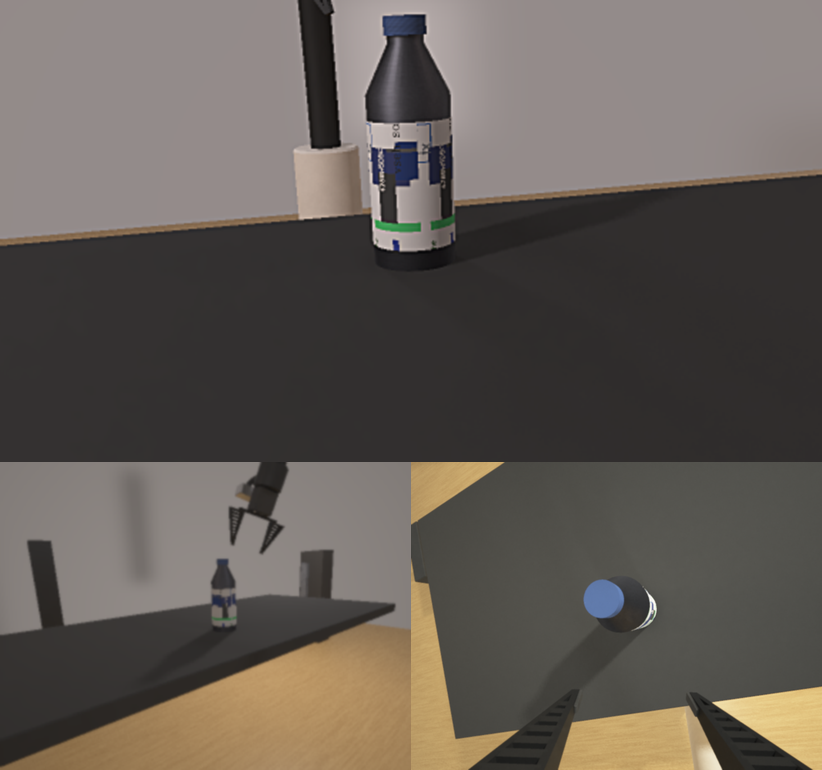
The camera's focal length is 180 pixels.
The distance from the camera to the bottle at [612, 601] is 14.0 cm.
Checking the spot at pixel [421, 673] against the spot at pixel [751, 558], the one with less depth is the spot at pixel [751, 558].
The spot at pixel [481, 564] is at a depth of 41.3 cm.
The distance between the lens and the spot at pixel [632, 614] is 17.0 cm.
Measured from the camera, the spot at pixel [719, 674] is 27.3 cm away.
The bottle at [612, 601] lies at a distance from the spot at pixel [719, 674] of about 22.8 cm.
The distance from the spot at pixel [726, 661] to the spot at pixel [632, 614] is 19.2 cm.
